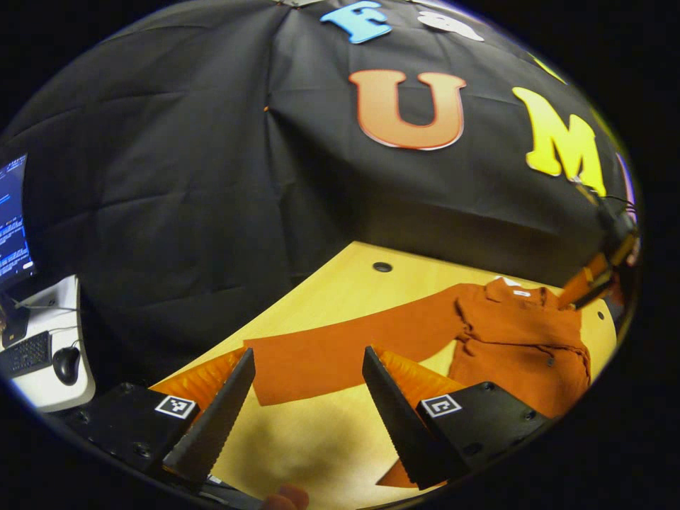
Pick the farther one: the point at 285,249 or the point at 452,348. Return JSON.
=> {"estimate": "point at 285,249"}
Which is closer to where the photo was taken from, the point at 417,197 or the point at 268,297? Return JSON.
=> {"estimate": "point at 417,197"}
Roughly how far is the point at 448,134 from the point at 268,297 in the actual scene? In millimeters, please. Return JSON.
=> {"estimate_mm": 781}
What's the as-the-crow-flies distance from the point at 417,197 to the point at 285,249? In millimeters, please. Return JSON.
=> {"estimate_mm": 440}
